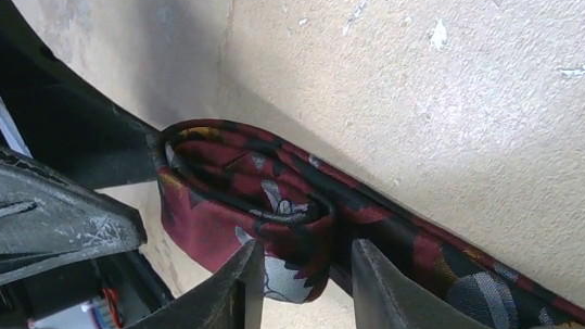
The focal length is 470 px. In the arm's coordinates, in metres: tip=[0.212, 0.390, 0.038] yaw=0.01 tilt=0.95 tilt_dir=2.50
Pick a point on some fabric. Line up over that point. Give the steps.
Fabric: pixel (248, 187)
Where the gripper would land: (307, 248)
Error right in the image ≈ -0.034 m
Error up in the image ≈ 0.011 m
Image right, in the arm's axes = (cos(yaw), sin(yaw)) = (cos(0.01), sin(0.01)) = (1.000, 0.010)
Image up, in the arm's axes = (-sin(yaw), cos(yaw)) = (-0.010, 1.000)
Move = error right × image right + error up × image up = -0.034 × (1.000, 0.010) + 0.011 × (-0.010, 1.000) = (-0.034, 0.011) m
Goal = tip + move = (0.212, 0.390) + (-0.034, 0.011) = (0.178, 0.401) m
Distance to move = √((-0.034)² + 0.011²) = 0.036 m
Already lined up (within 0.02 m)? 0.036 ≥ 0.02, so no
